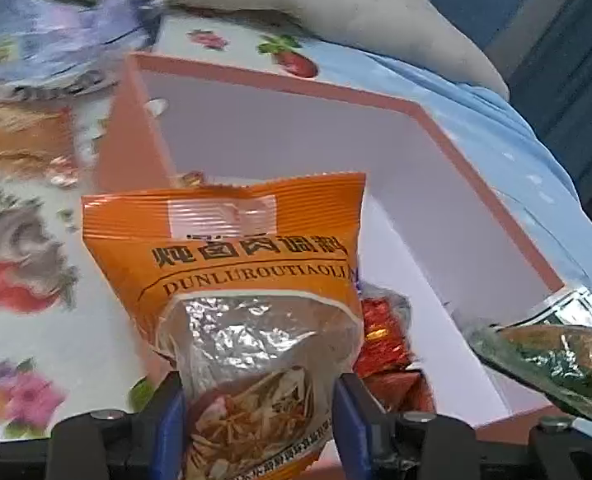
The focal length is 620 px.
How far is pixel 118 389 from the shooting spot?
36.8 cm

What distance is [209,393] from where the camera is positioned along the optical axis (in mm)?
137

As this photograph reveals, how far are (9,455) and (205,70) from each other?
42.9 cm

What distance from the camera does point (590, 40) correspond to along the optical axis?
217.2cm

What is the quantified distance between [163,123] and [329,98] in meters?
0.154

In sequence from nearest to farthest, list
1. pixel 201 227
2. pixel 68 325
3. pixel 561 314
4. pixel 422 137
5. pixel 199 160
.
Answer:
pixel 201 227 → pixel 561 314 → pixel 68 325 → pixel 199 160 → pixel 422 137

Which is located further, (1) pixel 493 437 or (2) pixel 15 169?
(2) pixel 15 169

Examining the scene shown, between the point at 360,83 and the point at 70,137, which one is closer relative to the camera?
the point at 70,137

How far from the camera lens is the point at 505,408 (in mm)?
501

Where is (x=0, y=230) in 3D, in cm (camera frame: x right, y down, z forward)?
(-21.5, -0.7, 41.4)

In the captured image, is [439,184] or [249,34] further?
[249,34]

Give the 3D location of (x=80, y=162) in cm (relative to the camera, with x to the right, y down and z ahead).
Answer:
(-17.8, -6.5, 48.8)

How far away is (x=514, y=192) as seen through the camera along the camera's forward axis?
0.838m

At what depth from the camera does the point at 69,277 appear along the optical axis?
0.416 meters

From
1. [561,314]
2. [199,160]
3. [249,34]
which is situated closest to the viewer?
[561,314]

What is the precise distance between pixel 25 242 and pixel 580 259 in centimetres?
69.7

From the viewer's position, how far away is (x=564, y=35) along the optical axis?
2252 mm

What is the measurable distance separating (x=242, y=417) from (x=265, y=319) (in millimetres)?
25

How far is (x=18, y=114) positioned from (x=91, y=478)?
1.622 ft

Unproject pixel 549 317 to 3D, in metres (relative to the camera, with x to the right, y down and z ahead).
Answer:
(0.091, 0.028, 0.208)

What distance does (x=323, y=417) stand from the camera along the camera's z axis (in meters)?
0.149

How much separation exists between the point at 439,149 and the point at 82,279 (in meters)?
0.346

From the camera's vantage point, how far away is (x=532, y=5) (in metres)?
2.180
